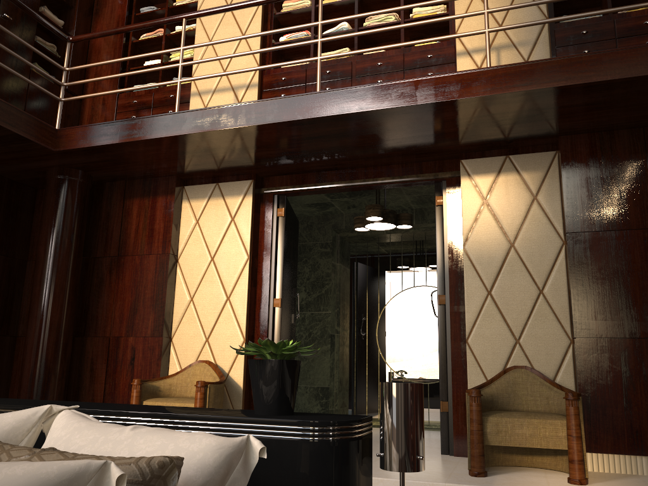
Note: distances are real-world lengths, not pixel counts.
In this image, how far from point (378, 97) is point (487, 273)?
127 cm

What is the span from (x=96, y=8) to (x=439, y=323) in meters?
4.17

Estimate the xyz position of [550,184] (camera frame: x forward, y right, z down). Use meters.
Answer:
(3.47, 1.40, -0.36)

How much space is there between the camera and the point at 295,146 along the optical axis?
3.68 metres

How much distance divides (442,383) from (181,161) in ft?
7.67

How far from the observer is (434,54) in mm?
3976

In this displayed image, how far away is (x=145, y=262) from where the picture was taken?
419 centimetres

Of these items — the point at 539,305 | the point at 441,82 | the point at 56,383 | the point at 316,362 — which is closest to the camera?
the point at 441,82

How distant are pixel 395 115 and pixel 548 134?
0.99 metres

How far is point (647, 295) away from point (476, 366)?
1015mm

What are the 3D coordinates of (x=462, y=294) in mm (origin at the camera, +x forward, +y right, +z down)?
(3626, 897, 333)

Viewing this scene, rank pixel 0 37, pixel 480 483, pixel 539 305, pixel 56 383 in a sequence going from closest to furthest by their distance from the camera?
1. pixel 480 483
2. pixel 539 305
3. pixel 56 383
4. pixel 0 37

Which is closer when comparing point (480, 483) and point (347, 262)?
point (480, 483)

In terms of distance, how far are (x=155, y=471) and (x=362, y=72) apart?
11.7 feet

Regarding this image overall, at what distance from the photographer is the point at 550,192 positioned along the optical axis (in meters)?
3.46

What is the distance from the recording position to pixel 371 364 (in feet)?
18.1

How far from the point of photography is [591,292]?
3.18m

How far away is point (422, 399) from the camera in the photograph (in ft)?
3.96

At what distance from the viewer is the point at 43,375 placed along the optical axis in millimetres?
3852

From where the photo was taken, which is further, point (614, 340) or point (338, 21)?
point (338, 21)

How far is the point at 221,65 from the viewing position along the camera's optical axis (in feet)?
14.7

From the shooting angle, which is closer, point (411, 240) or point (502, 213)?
point (502, 213)

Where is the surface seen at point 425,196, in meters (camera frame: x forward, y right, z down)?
(4.99, 0.90, -0.41)
